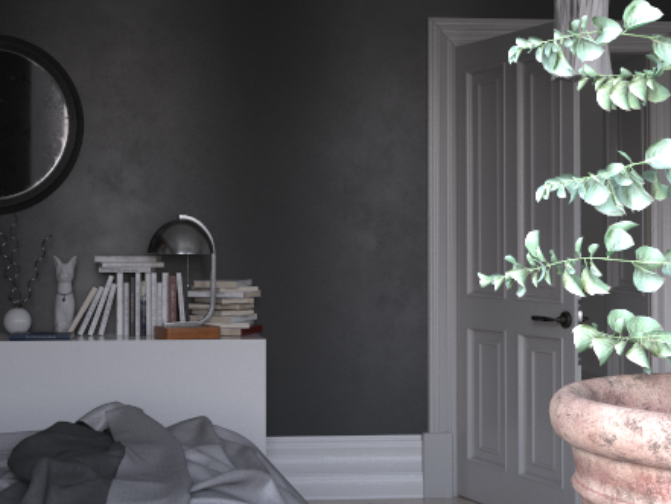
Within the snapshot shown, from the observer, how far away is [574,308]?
6254 mm

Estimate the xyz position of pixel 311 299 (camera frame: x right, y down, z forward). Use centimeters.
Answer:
(-13, 25, 710)

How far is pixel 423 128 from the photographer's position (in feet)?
23.6

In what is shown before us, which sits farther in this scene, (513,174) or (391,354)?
(391,354)

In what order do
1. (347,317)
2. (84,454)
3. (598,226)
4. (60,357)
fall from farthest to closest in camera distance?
1. (598,226)
2. (347,317)
3. (60,357)
4. (84,454)

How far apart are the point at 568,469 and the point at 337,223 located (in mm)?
1756

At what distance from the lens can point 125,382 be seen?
6.30 m

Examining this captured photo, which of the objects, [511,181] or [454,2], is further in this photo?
[454,2]

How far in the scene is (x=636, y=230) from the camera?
7.70 meters

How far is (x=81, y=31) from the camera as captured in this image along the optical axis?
688 cm

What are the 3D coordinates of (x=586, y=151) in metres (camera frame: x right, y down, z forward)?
(2.44, -0.99, 13.35)

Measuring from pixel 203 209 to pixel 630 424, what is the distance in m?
6.11

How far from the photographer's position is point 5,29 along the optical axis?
6816mm

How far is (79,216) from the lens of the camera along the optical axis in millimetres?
6895

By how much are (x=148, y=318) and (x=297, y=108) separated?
1374 mm

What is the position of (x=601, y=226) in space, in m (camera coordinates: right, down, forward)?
(2.51, -0.25, 12.97)

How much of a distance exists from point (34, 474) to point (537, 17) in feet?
15.6

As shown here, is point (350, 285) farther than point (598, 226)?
No

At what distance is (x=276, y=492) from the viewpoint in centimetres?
397

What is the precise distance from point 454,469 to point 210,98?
2341mm

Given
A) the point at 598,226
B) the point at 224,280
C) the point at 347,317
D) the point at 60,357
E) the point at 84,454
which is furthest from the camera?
the point at 598,226

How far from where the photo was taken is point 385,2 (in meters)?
7.15

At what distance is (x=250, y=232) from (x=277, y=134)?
20.9 inches
